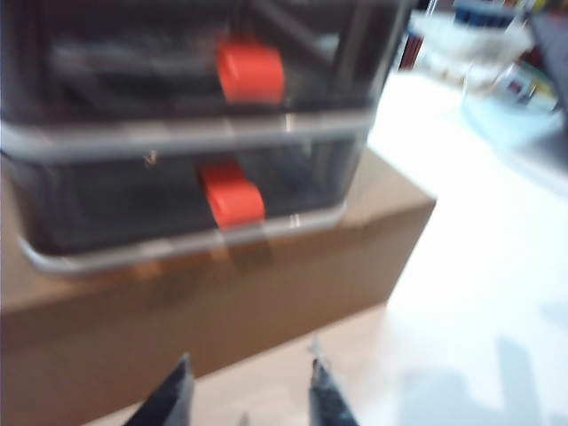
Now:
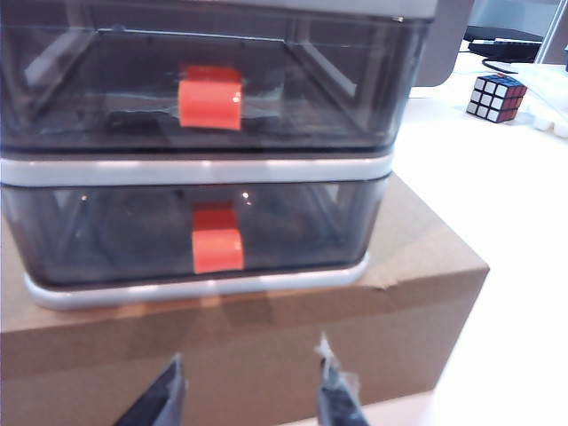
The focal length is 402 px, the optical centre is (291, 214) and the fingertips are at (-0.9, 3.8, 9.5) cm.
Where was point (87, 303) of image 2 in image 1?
[102, 268]
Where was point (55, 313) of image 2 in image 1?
[70, 282]
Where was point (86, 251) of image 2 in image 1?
[100, 216]
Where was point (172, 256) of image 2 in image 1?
[185, 214]
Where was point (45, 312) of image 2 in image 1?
[59, 282]
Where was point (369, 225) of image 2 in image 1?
[351, 173]
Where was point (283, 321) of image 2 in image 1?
[281, 264]
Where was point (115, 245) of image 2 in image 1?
[128, 207]
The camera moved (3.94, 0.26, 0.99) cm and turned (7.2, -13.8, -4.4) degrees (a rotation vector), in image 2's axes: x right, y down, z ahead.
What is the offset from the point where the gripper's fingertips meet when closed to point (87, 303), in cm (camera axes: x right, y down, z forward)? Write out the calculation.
In image 1: (102, 268)
Lens distortion: small
Without the rotation = (102, 268) rotated by (-7.2, 13.8, 4.4) degrees = (202, 304)
Shift in x = 202 - 87 = 115 px
Pixels from centre = 202 - 291 = -89 px
Depth = (focal length · move right - pixels from centre · move ahead) / shift = (402 · 3.94 - (-89) · 0.99) / 115 = (1583.88 - (-88.11)) / 115 = 1671.99 / 115 = 14.5 cm
Right of the camera = (x - centre x) · depth / focal length = (87 - 291) · 14.5 / 402 = -7.4 cm
Down from the camera = (y - centre y) · depth / focal length = (303 - 214) · 14.5 / 402 = 3.2 cm
Offset = (right, down, depth) - fingertips = (-7.4, 3.2, 14.5) - (-0.9, 3.8, 9.5) = (-6.5, -0.6, 5.0) cm
Is that point where the fingertips would close? no
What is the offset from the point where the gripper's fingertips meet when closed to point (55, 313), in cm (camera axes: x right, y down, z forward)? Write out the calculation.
In image 1: (70, 282)
Lens distortion: small
Without the rotation = (70, 282) rotated by (-7.2, 13.8, 4.4) degrees = (174, 314)
Shift in x = 174 - 55 = 119 px
Pixels from centre = 174 - 291 = -117 px
Depth = (focal length · move right - pixels from centre · move ahead) / shift = (402 · 3.94 - (-117) · 0.99) / 119 = (1583.88 - (-115.83)) / 119 = 1699.71 / 119 = 14.3 cm
Right of the camera = (x - centre x) · depth / focal length = (55 - 291) · 14.3 / 402 = -8.4 cm
Down from the camera = (y - centre y) · depth / focal length = (313 - 214) · 14.3 / 402 = 3.5 cm
Offset = (right, down, depth) - fingertips = (-8.4, 3.5, 14.3) - (-0.9, 3.8, 9.5) = (-7.5, -0.3, 4.8) cm
Is that point where the fingertips would close? no
